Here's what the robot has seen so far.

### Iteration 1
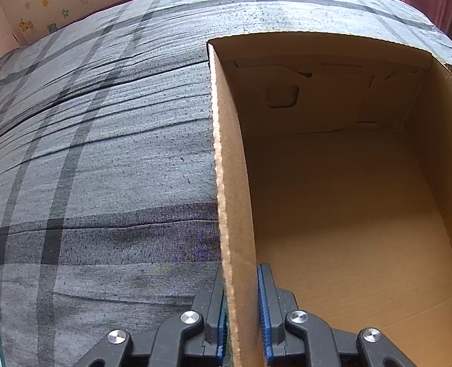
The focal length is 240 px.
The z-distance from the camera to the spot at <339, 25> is 38.8 centimeters.
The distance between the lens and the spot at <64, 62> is 44.9 centimeters.
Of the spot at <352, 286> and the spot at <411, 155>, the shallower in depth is the spot at <352, 286>.

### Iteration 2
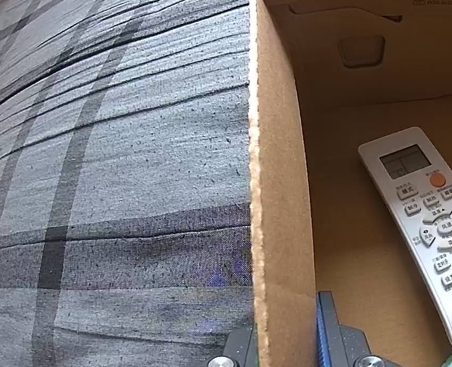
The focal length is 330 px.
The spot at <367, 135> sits 20.1 centimeters from the camera.
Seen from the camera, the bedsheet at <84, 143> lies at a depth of 29.3 centimeters.
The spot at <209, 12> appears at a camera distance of 34.1 centimeters.
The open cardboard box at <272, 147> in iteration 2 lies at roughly 10.1 centimeters from the camera.
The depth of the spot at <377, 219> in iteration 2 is 17.2 centimeters.
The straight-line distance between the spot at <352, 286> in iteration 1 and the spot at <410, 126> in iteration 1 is 19.3 centimeters.
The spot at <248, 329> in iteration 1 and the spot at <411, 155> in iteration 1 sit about 25.4 centimeters from each other.
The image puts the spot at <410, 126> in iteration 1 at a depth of 20.7 centimeters.
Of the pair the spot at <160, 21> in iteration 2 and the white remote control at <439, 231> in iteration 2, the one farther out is the spot at <160, 21> in iteration 2.
